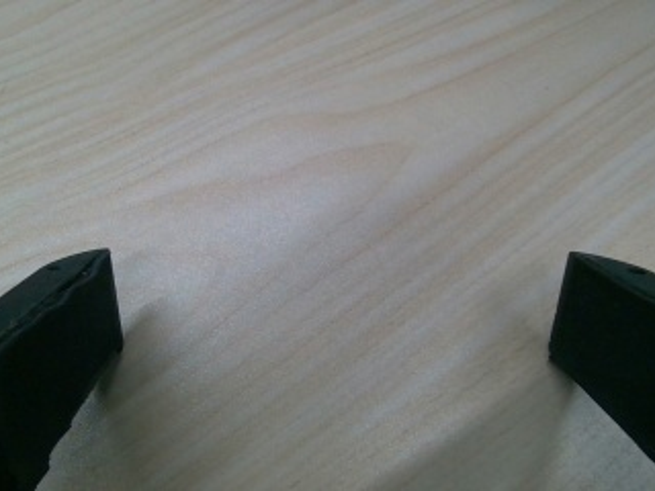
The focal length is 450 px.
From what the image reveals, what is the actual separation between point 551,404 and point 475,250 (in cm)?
3.6

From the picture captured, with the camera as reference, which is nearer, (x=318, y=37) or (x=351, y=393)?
(x=351, y=393)

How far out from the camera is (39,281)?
2.66 inches

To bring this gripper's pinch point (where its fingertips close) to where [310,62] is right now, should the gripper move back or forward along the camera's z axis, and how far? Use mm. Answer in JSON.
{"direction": "forward", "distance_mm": 20}

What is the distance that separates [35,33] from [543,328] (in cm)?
16.9

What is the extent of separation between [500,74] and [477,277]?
0.067 m

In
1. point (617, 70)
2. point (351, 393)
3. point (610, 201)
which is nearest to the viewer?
point (351, 393)

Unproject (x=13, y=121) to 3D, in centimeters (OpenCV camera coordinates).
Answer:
(-9.0, -3.5, 12.0)

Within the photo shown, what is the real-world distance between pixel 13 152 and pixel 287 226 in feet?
0.260

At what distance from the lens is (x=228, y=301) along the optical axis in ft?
0.330

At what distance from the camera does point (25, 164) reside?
0.114 m

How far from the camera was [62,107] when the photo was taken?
12.3 centimetres

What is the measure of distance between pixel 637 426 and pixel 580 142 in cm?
8.0

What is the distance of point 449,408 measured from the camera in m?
0.094

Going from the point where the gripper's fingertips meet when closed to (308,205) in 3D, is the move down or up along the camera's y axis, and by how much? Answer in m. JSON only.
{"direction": "up", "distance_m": 0.018}

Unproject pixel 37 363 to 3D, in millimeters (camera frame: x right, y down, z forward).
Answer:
(-40, 16, 59)

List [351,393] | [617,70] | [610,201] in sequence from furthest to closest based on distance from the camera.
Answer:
[617,70], [610,201], [351,393]

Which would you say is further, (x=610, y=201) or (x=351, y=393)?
(x=610, y=201)

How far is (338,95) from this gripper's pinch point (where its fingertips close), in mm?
53

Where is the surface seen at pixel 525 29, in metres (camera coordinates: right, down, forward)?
(0.062, -0.068, 0.144)

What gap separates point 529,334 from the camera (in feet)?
0.331

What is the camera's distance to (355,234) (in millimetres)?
110

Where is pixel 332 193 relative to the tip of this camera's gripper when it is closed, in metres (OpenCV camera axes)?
(0.000, -0.021, 0.000)

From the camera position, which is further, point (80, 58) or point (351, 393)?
point (80, 58)

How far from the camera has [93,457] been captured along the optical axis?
3.35 inches

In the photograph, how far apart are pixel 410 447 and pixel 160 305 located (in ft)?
0.202

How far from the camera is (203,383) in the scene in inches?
3.65
